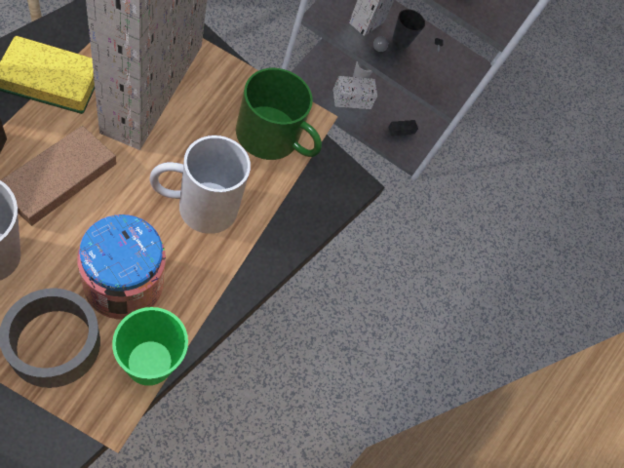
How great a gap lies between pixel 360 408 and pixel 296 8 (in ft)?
4.617

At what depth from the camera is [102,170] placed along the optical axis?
78.0 cm

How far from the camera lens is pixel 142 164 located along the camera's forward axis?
80.8 cm

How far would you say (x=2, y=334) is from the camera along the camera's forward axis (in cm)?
63.3

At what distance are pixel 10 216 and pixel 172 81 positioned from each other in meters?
0.276

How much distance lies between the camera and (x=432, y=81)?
1.824 m

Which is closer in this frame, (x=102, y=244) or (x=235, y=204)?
(x=102, y=244)

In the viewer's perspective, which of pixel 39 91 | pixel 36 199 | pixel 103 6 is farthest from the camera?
pixel 39 91

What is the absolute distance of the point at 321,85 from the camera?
210.4 cm

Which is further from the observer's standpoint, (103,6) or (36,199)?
(36,199)

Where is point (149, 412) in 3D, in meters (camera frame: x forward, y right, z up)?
(1.544, -0.397, -0.437)

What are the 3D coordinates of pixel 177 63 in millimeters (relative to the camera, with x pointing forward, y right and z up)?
(823, -175, 222)

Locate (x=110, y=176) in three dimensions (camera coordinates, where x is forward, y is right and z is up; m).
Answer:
(0.790, -0.252, 0.071)

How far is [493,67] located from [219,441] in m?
1.146

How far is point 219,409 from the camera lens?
5.204 ft

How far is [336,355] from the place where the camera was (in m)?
1.722

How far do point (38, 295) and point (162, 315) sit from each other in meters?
0.131

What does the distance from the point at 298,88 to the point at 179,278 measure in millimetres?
295

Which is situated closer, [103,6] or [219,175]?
[103,6]

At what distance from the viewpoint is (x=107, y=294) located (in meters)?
0.644

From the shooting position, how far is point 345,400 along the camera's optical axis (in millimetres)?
1673

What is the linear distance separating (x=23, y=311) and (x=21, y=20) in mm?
1609

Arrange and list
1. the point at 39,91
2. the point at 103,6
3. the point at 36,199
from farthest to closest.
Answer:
the point at 39,91, the point at 36,199, the point at 103,6
